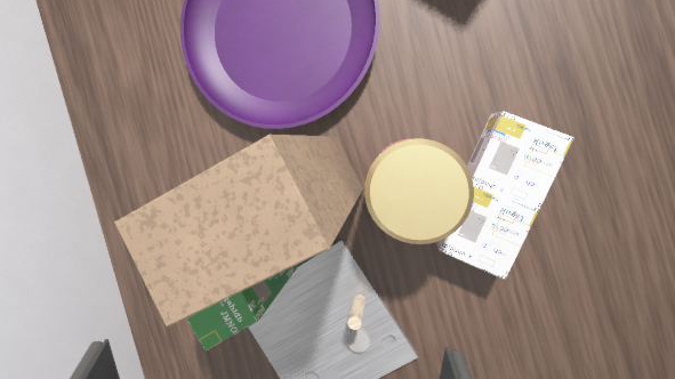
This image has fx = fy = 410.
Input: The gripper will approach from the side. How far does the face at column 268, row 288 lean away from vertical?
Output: 0°
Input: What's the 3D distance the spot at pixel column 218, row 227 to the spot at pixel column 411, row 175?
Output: 15 cm
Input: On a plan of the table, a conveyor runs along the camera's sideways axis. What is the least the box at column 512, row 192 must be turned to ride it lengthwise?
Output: 67°
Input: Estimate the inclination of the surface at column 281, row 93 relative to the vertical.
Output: 90°
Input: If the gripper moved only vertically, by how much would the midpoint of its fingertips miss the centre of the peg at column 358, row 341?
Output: 14 cm
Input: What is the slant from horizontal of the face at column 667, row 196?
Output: 0°
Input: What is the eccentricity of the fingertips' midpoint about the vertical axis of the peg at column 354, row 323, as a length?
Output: 10 cm
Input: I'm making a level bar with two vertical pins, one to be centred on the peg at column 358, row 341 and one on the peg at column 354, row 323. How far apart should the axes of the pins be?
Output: 4 cm
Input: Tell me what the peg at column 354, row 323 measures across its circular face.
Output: 1 cm
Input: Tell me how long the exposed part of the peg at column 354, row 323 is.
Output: 5 cm
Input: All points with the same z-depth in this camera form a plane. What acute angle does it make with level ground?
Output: 10°
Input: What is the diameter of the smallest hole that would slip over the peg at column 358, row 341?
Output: 2 cm
